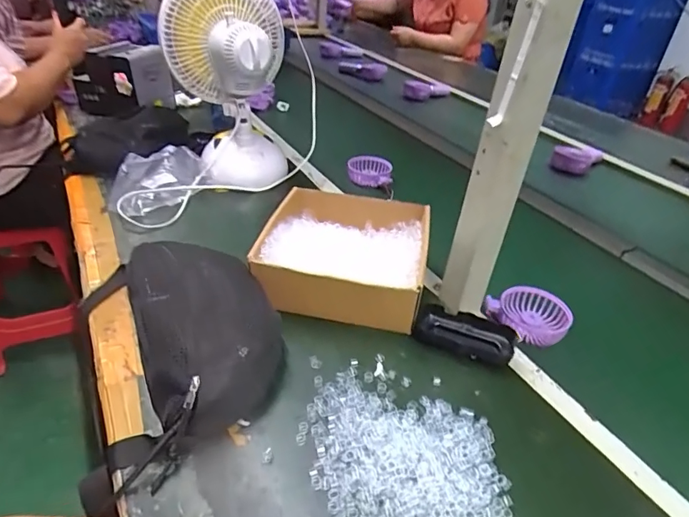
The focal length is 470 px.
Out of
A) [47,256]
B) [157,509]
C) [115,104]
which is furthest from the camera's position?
[47,256]

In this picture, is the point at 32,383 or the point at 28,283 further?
the point at 28,283

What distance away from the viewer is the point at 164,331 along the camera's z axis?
0.467 m

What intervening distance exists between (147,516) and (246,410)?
0.374 ft

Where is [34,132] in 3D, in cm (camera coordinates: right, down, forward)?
(-73.6, -29.9, 111.4)

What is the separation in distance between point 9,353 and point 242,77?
106.4 centimetres

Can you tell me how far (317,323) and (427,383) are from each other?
0.145 meters

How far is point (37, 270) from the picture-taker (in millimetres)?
1490

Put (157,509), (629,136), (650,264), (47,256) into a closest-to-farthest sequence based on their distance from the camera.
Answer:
(157,509) → (650,264) → (47,256) → (629,136)

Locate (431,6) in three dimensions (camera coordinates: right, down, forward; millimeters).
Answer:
(414, -1195, 2232)

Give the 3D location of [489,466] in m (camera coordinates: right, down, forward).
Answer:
(0.129, 0.184, 0.416)

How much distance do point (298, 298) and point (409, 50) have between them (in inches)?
75.32

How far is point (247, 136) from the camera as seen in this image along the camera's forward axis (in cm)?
82.5

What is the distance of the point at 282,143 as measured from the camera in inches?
38.98

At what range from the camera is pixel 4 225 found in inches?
43.88

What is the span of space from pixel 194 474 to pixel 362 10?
8.180 feet

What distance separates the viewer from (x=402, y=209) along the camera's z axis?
69.0cm

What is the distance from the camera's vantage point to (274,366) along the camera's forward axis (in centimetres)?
48.3

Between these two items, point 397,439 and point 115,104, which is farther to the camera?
point 115,104

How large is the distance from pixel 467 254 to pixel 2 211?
1094 millimetres

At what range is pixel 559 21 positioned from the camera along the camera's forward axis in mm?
428

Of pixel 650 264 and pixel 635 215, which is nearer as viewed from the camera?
pixel 650 264

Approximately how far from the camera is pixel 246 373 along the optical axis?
45.8 centimetres
